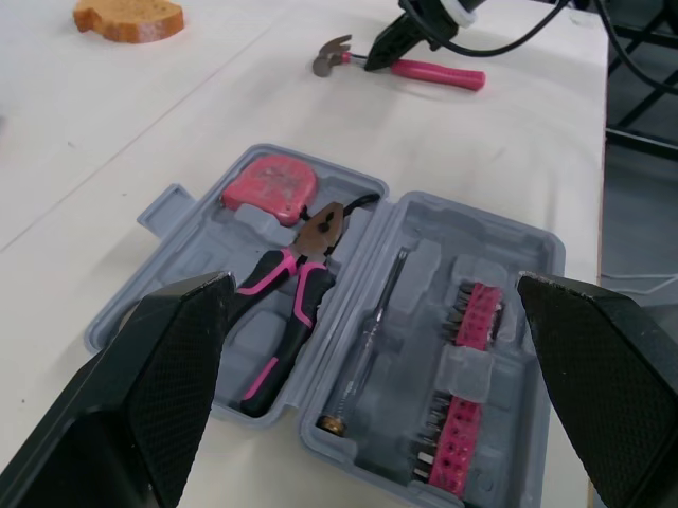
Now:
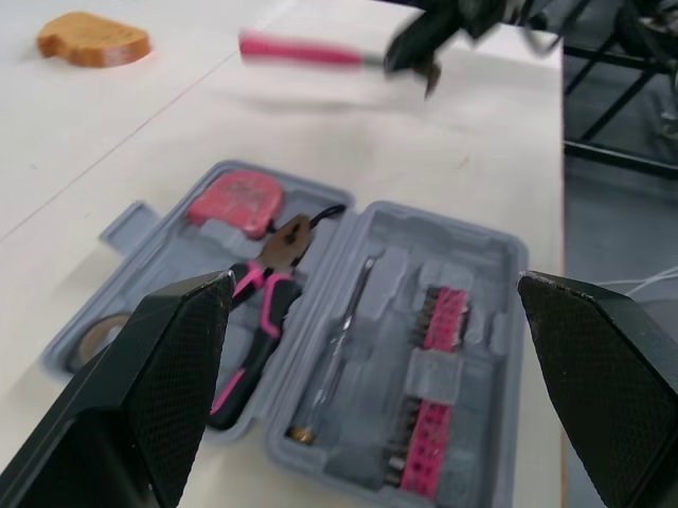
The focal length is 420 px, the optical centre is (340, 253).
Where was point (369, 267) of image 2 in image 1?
[402, 259]
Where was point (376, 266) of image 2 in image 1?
[409, 258]
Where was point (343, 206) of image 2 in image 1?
[377, 196]
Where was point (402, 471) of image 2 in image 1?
[430, 466]
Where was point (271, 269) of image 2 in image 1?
[305, 257]
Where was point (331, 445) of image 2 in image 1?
[361, 436]
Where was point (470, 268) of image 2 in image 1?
[505, 264]
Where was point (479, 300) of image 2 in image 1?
[512, 297]
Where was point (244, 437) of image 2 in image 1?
[277, 423]
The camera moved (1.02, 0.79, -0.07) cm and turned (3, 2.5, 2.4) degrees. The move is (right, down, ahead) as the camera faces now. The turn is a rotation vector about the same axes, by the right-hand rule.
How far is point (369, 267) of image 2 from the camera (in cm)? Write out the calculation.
Match in image 1: (402, 259)
Lens distortion: small
Corrected for the turn = (402, 259) rotated by (-3, -2.5, -2.4) degrees = (384, 279)
Shift in x = 384 - 369 = 15 px
Pixels from centre = 384 - 340 = 44 px
Depth = (focal length * move right - pixels from centre * move ahead) / shift = (420 * 1.02 - 44 * (-0.07)) / 15 = (428.4 - (-3.08)) / 15 = 431.48 / 15 = 28.8 cm
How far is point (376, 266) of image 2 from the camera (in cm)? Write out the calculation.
Match in image 1: (409, 258)
Lens distortion: small
Corrected for the turn = (409, 258) rotated by (-3, -2.5, -2.4) degrees = (391, 277)
Shift in x = 391 - 376 = 15 px
Pixels from centre = 391 - 340 = 51 px
Depth = (focal length * move right - pixels from centre * move ahead) / shift = (420 * 1.02 - 51 * (-0.07)) / 15 = (428.4 - (-3.57)) / 15 = 431.97 / 15 = 28.8 cm
